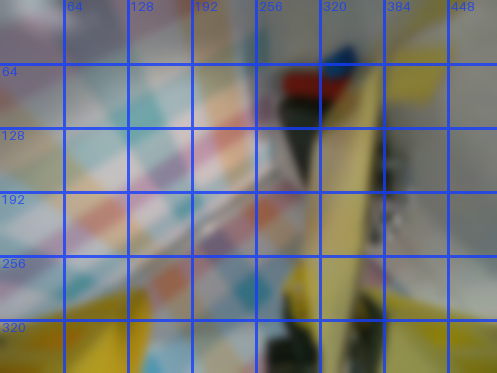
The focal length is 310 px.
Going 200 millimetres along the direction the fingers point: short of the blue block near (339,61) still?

Yep.

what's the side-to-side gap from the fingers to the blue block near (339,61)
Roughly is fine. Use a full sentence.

The sideways correction needed to align the end effector with the blue block near (339,61) is 135 millimetres right.

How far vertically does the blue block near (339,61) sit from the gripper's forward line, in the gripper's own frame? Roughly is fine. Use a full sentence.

In the wrist view, the vertical jog that puts the tool tip in line with the blue block near (339,61) is 41 millimetres up.

